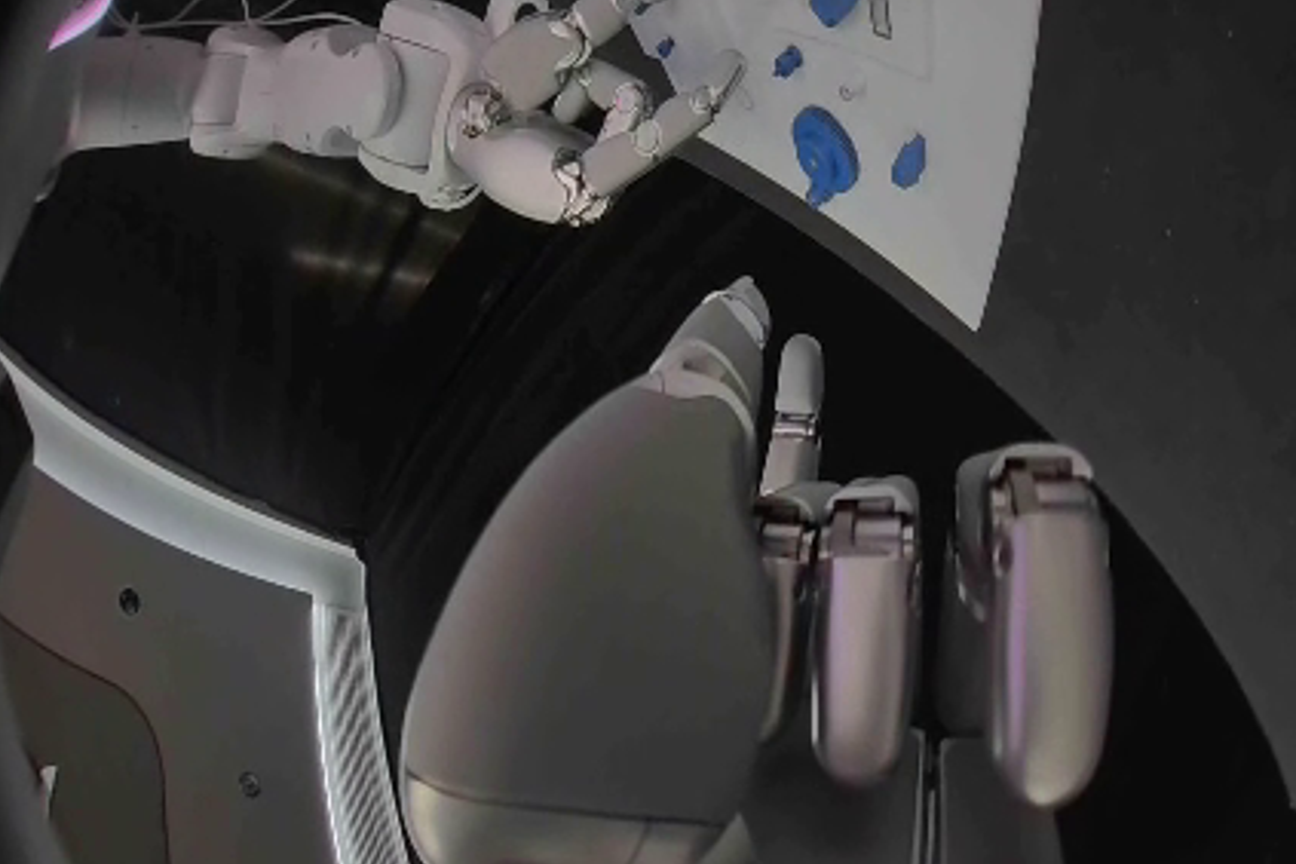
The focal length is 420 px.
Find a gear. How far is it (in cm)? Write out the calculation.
Position in the image: (816, 163)
Opposite edges: (813, 104), (836, 193)
Span in the image = sqrt((836 - 813)^2 + (193 - 104)^2) = 92 px
Physical span ≈ 5.9 cm
Depth = focal length * physical span / span in the image = 420 * 5.9 / 92 = 26.9 cm
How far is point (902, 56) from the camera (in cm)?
15.9
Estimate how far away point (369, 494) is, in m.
1.62
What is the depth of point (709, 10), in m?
0.25
